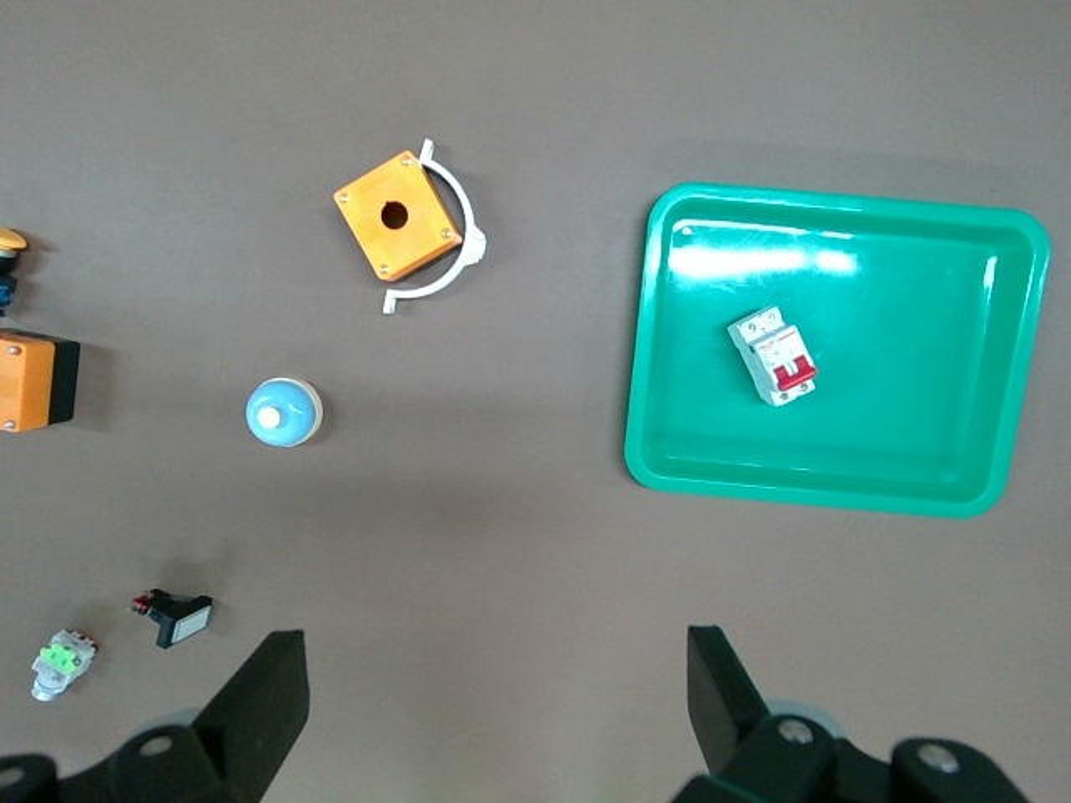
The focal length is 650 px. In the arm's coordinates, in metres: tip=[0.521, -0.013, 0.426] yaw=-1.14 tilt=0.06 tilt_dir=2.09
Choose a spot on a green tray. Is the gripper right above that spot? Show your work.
Green tray: pixel (670, 452)
Where the gripper would land: (550, 412)
Offset right in the picture: about 0.109 m
Offset up in the picture: about -0.037 m
Picture right, in the arm's axes = (cos(yaw), sin(yaw)) = (cos(-1.14), sin(-1.14)) = (0.418, -0.909)
Picture up, in the arm's axes = (-sin(yaw), cos(yaw)) = (0.909, 0.418)
Move = offset right * picture right + offset up * picture up = 0.109 * (0.418, -0.909) + (-0.037) * (0.909, 0.418) = (0.012, -0.115) m
Target = tip + move = (0.521, -0.013) + (0.012, -0.115) = (0.533, -0.128) m
Distance to move = sqrt(0.012^2 + (-0.115)^2) = 0.116 m
Lined up (within 0.02 m)? 0.116 >= 0.02, so no
